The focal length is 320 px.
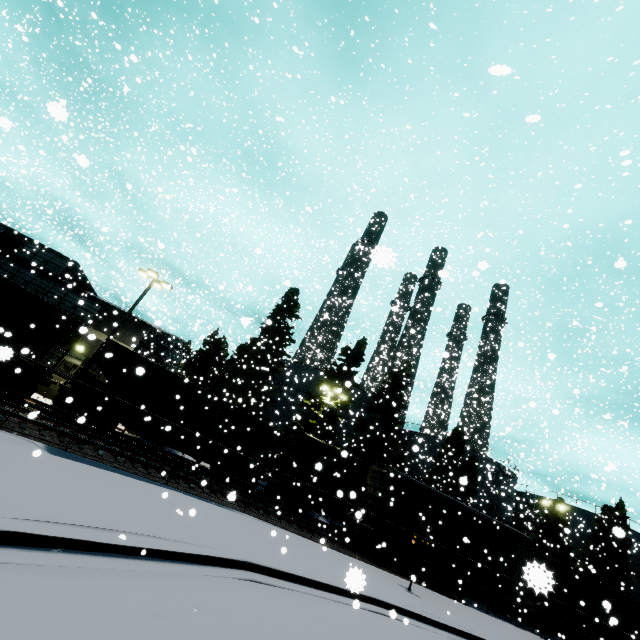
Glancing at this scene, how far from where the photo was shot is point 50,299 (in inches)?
973

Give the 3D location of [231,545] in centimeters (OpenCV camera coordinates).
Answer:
(-245, 623, 884)

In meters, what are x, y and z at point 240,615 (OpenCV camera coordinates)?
(-1.49, 5.53, 5.99)

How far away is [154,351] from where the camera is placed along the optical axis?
29.9 meters

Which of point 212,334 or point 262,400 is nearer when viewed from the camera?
point 212,334

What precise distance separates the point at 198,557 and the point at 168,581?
1.46 m

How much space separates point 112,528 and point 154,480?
7.53 metres

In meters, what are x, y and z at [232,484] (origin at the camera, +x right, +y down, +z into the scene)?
(-5.58, 10.49, 20.41)

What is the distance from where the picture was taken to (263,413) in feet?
118

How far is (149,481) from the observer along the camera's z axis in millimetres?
13727

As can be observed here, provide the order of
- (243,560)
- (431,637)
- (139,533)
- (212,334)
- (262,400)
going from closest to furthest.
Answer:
(139,533)
(243,560)
(431,637)
(212,334)
(262,400)

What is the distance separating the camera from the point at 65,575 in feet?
15.6

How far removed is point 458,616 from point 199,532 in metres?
12.6

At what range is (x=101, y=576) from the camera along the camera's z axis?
5.14 metres

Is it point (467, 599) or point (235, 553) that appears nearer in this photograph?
point (235, 553)

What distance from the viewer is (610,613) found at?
830 inches

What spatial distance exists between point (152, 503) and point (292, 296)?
27614mm

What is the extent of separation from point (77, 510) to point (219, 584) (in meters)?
3.31

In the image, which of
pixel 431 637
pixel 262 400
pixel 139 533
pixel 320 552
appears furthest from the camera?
pixel 262 400

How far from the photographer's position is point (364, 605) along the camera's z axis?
995 centimetres

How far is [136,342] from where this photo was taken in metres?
25.3

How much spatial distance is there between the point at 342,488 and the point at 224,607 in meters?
18.0

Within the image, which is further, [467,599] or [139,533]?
[467,599]
